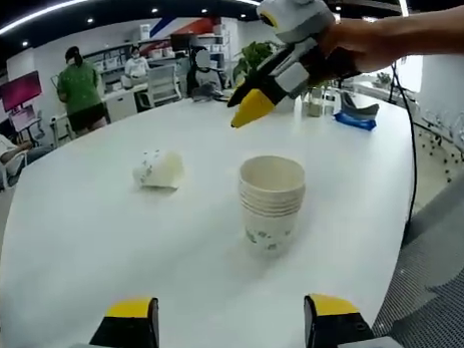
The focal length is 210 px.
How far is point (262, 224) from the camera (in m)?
0.23
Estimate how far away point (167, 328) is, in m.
0.20
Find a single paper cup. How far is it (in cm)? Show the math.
Position in the image: (159, 170)
Edge pixels: (158, 150), (158, 188)
Size in pixels = 188 − 150 = 38 px
Real size ≈ 7.5 cm
Distance from the camera = focal length × real size ÷ size in pixels = 210 × 7.5 ÷ 38 = 41.4 cm
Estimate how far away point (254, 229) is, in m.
0.24
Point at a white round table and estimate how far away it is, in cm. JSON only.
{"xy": [103, 251], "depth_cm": 29.0}
